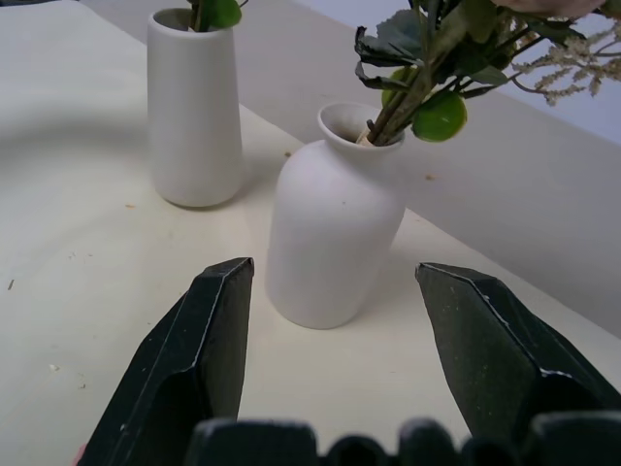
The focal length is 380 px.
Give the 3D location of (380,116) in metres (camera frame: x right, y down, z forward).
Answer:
(0.038, -0.058, 0.193)

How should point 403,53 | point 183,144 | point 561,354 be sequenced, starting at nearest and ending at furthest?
point 561,354, point 403,53, point 183,144

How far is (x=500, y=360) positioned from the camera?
66 millimetres

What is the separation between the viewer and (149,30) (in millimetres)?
250

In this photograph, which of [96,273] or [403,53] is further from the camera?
[96,273]

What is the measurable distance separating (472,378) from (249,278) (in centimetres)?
5.6

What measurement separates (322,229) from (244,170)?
163 mm

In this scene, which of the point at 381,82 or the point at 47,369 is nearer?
the point at 381,82

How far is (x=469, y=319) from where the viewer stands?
7.6cm

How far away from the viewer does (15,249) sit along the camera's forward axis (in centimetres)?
27.4

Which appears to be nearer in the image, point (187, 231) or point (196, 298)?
point (196, 298)

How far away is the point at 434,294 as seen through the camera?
0.096 metres

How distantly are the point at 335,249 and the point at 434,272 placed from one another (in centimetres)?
11.3

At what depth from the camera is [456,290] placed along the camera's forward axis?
0.271 ft

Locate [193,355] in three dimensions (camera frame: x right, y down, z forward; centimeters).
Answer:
(-1.8, 2.0, 6.1)

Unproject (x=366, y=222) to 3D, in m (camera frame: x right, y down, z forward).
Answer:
(0.032, -0.005, 0.204)

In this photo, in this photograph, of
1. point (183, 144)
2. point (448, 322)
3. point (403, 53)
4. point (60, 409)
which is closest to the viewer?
point (448, 322)

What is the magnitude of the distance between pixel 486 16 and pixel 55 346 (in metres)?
0.276

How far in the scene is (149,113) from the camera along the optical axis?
279mm

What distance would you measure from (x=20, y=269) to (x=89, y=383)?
106mm

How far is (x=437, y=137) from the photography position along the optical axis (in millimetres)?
179

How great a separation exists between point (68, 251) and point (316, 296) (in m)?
0.190

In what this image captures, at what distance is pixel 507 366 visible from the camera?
0.211 feet
